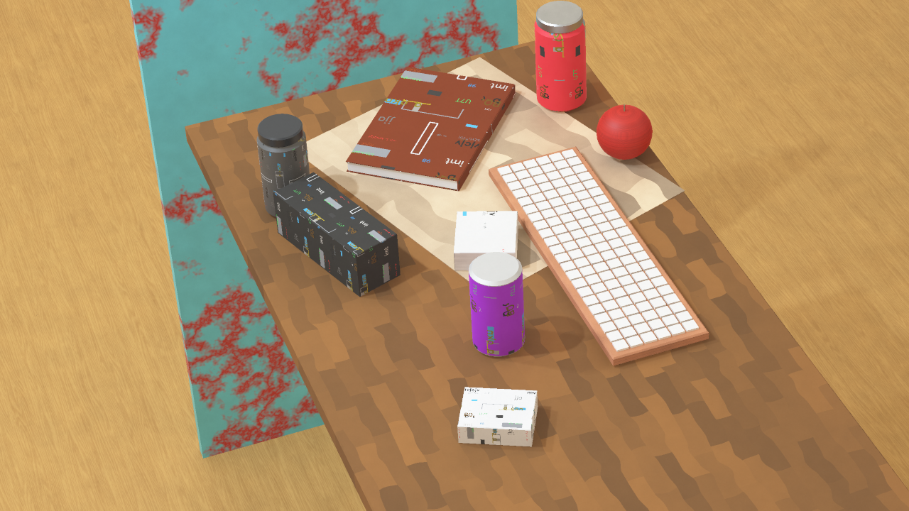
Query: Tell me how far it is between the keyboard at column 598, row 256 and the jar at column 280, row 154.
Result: approximately 0.4 m
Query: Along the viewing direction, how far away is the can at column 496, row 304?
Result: approximately 2.9 m
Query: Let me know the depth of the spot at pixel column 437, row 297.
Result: approximately 3.1 m
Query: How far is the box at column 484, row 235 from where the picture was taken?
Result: approximately 3.1 m
